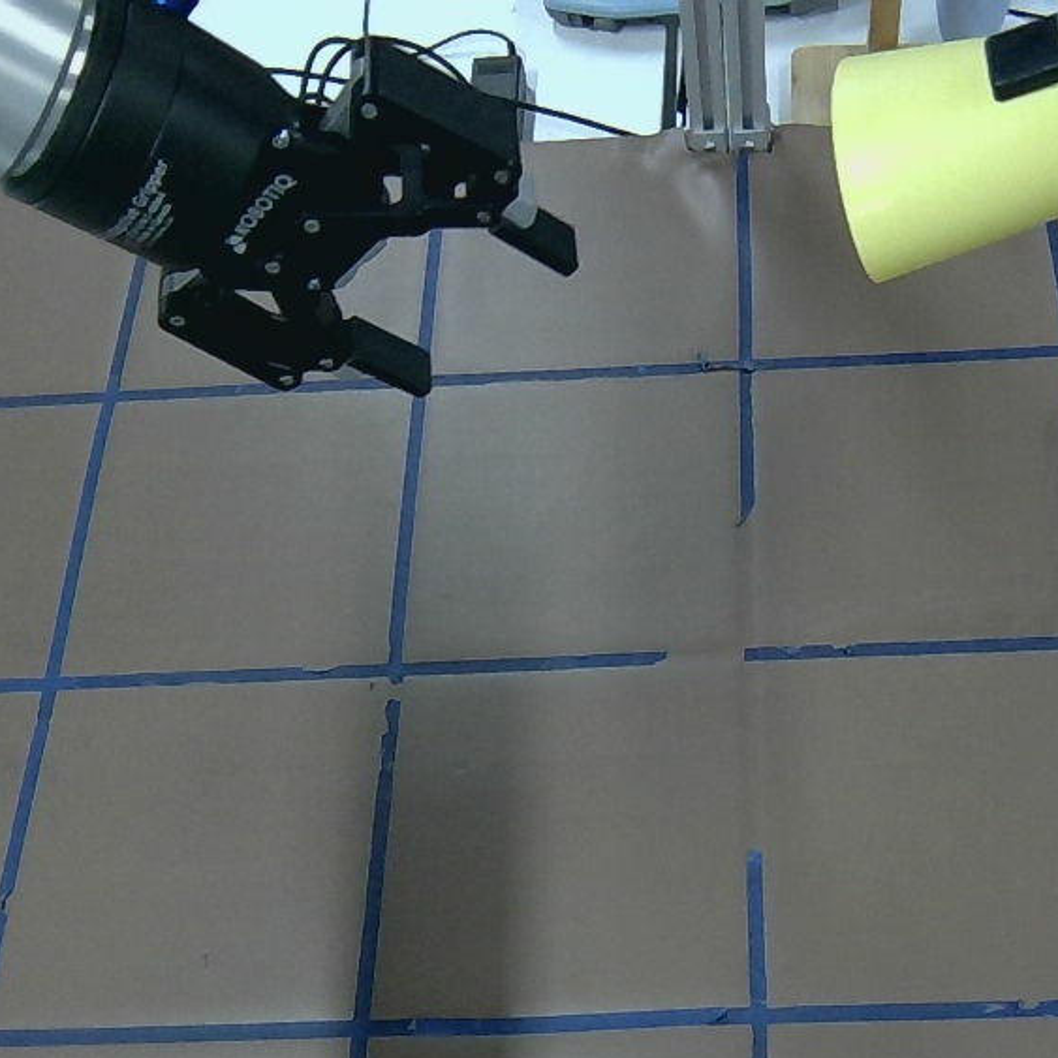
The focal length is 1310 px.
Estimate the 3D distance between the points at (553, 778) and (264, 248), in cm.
45.8
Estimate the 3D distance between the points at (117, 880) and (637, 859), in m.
0.334
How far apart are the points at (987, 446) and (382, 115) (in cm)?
60.8
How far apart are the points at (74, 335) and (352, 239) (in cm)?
69.9
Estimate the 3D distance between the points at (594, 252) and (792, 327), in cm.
17.4
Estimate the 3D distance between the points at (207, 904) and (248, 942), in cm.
3.7
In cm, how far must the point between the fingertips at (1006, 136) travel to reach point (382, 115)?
21.1
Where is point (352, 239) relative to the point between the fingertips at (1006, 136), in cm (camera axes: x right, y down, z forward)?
-22.8, 3.5, 0.2
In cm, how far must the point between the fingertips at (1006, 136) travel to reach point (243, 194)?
25.6
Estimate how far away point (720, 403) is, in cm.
96.9
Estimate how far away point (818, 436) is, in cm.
95.2
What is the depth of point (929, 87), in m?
0.442
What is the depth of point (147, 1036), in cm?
80.0
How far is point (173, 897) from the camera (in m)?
0.834
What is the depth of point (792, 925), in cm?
80.4
